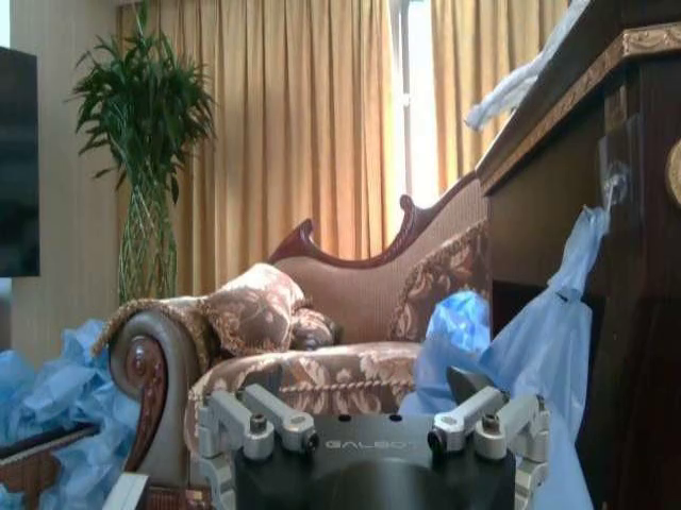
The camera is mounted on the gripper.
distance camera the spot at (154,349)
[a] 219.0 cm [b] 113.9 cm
[b]
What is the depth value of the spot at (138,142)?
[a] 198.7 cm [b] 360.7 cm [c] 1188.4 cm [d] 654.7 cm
[a]
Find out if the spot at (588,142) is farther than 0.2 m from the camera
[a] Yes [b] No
[a]
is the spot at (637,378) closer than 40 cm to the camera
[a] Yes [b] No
[a]
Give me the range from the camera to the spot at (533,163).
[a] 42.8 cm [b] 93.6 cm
[a]
